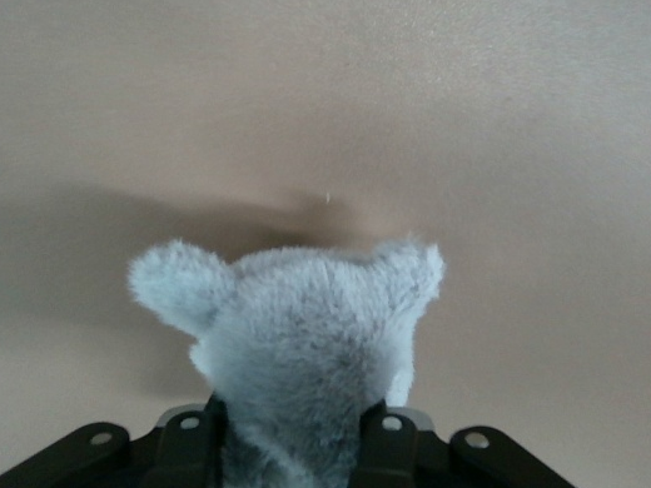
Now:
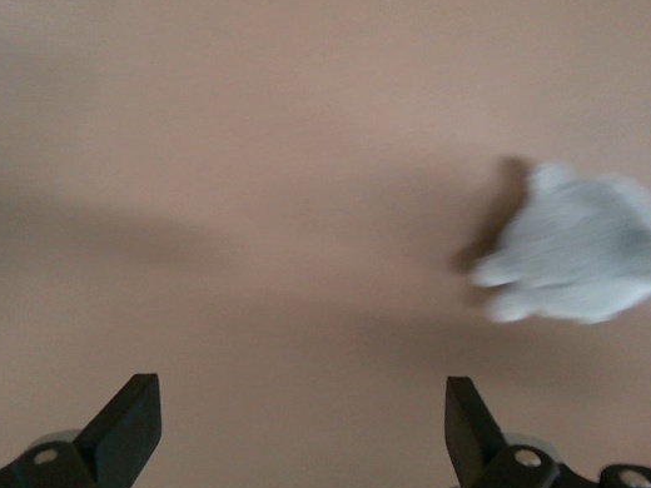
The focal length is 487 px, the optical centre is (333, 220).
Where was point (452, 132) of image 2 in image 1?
out of view
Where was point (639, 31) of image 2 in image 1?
out of view
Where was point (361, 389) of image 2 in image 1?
[372, 172]
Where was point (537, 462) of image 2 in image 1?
on the gripper
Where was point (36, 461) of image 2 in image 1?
on the gripper
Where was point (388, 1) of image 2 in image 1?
out of view
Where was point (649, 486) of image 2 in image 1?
on the gripper
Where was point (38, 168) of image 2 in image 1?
out of view
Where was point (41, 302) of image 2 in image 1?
out of view
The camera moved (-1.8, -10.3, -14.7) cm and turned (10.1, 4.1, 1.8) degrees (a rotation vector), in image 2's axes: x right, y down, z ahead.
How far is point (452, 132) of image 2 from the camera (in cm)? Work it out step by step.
In image 1: out of view, so can't triangulate
Depth by eye ~ 31.0 cm
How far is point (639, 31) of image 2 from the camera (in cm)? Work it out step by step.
In image 1: out of view, so can't triangulate
Depth by eye ~ 32.7 cm
